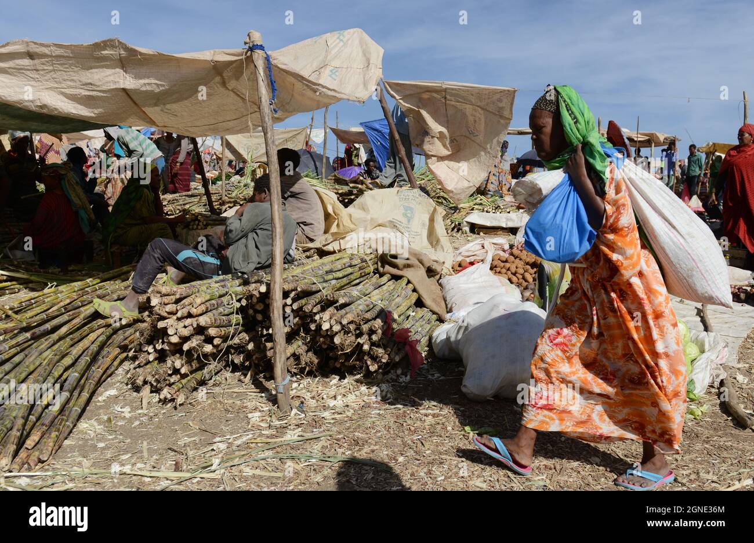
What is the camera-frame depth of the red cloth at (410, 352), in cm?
405.5
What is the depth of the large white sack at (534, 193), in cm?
245.9
